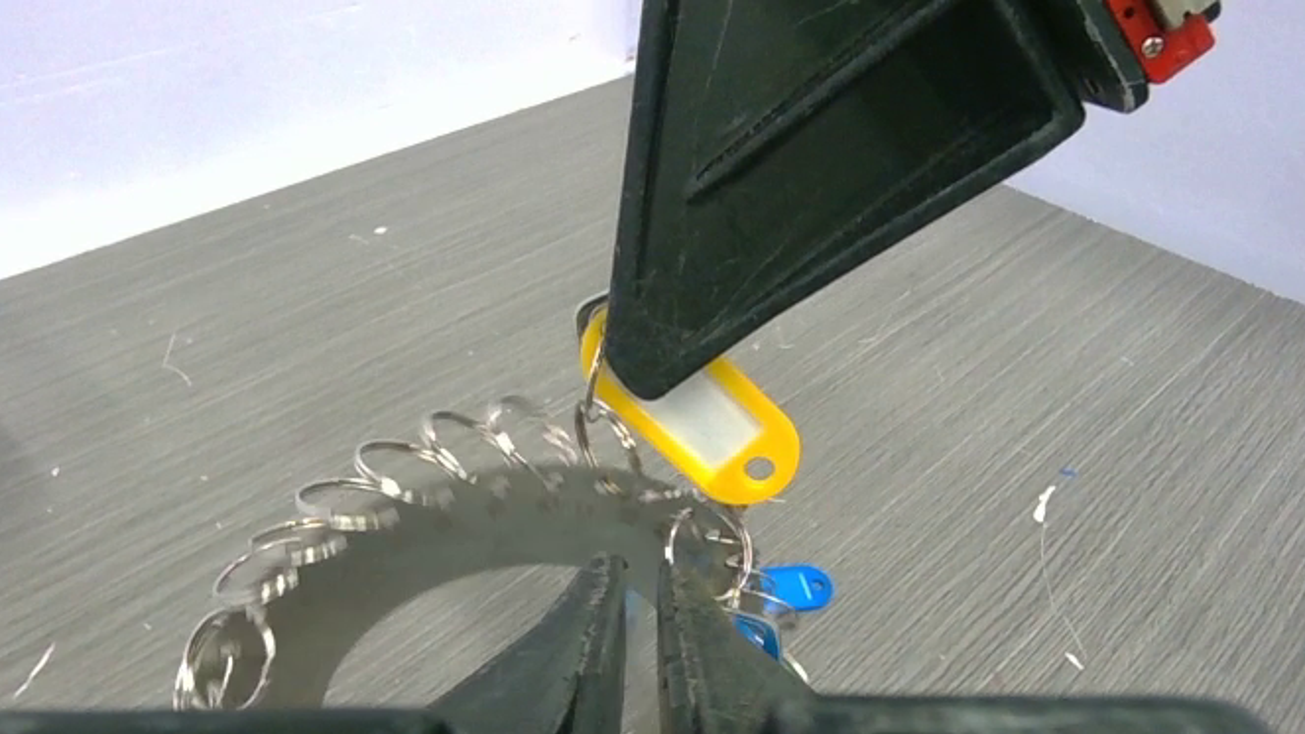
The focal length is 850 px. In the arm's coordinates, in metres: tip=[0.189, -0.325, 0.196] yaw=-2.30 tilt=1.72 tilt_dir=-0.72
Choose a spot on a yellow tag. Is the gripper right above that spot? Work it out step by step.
Yellow tag: pixel (713, 424)
Where the gripper would land: below the picture
Gap right in the picture ~ 0.013 m
Gap up in the picture ~ 0.025 m
Picture right, in the arm's axes = (cos(yaw), sin(yaw)) = (cos(-2.30), sin(-2.30)) = (-0.666, -0.746)
Picture up, in the arm's axes = (-sin(yaw), cos(yaw)) = (0.746, -0.666)
Move = gap right * picture right + gap up * picture up = 0.013 * (-0.666, -0.746) + 0.025 * (0.746, -0.666) = (0.010, -0.026) m
Goal = tip + move = (0.189, -0.325) + (0.010, -0.026) = (0.199, -0.351) m
Length of the move = sqrt(0.010**2 + (-0.026)**2) = 0.028 m
Lined up (within 0.02 m)? 0.028 >= 0.02, so no
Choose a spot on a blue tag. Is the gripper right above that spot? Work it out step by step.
Blue tag: pixel (796, 581)
Where the gripper would land: below the picture
Gap right in the picture ~ 0.068 m
Gap up in the picture ~ 0.147 m
Picture right, in the arm's axes = (cos(yaw), sin(yaw)) = (cos(-2.30), sin(-2.30)) = (-0.666, -0.746)
Picture up, in the arm's axes = (-sin(yaw), cos(yaw)) = (0.746, -0.666)
Move = gap right * picture right + gap up * picture up = 0.068 * (-0.666, -0.746) + 0.147 * (0.746, -0.666) = (0.064, -0.149) m
Goal = tip + move = (0.189, -0.325) + (0.064, -0.149) = (0.253, -0.474) m
Length of the move = sqrt(0.064**2 + (-0.149)**2) = 0.162 m
Lined up (within 0.02 m)? 0.162 >= 0.02, so no
